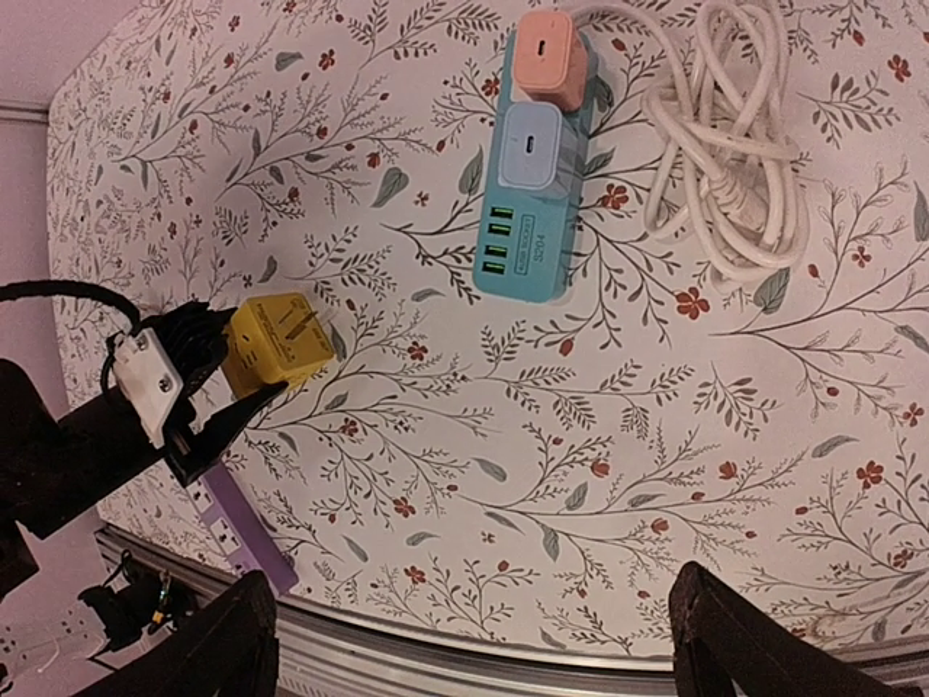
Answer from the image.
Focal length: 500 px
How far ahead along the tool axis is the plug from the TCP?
~22.6 centimetres
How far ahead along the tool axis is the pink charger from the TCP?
~17.6 centimetres
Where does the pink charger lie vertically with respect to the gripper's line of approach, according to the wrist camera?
up 12.3 centimetres
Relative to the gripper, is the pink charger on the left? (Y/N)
N
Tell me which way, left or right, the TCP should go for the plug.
left
